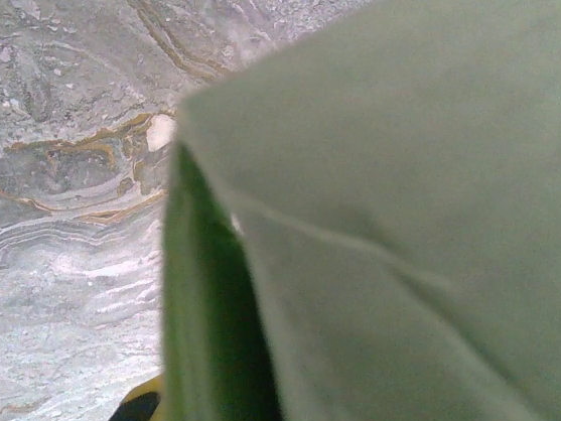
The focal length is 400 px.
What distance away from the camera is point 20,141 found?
16.8 cm

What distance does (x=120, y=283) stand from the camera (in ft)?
0.729

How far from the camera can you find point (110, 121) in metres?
0.186

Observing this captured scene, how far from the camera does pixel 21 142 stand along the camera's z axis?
16.9cm

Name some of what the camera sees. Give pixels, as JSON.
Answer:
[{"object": "green panel", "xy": [413, 212]}]

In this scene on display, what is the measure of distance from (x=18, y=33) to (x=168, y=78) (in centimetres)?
6.2

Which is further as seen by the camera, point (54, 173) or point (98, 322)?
point (98, 322)

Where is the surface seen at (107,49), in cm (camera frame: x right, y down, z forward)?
(-7.7, -7.1, 17.3)

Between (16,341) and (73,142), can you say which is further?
(16,341)

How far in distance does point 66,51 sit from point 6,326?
0.443 feet

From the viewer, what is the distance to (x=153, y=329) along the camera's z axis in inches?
9.75

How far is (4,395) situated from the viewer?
20.9 centimetres

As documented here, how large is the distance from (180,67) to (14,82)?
0.071 metres

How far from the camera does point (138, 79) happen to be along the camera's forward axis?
7.29 inches

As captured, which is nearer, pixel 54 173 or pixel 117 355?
pixel 54 173

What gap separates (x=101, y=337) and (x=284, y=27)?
0.671 feet

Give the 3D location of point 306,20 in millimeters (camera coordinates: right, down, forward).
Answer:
(15, -109, 224)

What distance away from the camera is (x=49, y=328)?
209mm
